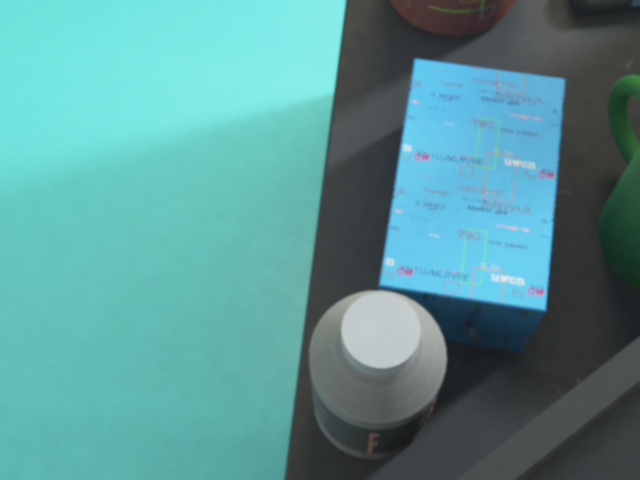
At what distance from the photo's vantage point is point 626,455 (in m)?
0.464

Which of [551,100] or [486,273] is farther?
[551,100]

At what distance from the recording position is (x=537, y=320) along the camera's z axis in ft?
1.444

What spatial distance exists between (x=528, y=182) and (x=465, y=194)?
3.0cm

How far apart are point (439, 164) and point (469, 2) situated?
4.63 inches

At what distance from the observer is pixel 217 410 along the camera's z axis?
118.8 cm

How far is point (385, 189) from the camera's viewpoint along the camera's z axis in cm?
52.3

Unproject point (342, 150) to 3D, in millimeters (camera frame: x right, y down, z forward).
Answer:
(12, -49, 533)

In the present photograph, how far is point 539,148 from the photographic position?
45.8 centimetres

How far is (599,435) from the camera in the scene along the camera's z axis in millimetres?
468

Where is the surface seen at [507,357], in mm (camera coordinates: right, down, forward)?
(93, 58, 487)

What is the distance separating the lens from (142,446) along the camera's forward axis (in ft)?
3.848

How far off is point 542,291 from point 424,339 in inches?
2.78

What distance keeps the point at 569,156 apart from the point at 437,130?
10.3 centimetres

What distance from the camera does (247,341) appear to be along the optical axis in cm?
122.1

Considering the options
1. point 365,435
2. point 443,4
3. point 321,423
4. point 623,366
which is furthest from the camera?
point 443,4

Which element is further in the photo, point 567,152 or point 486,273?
point 567,152
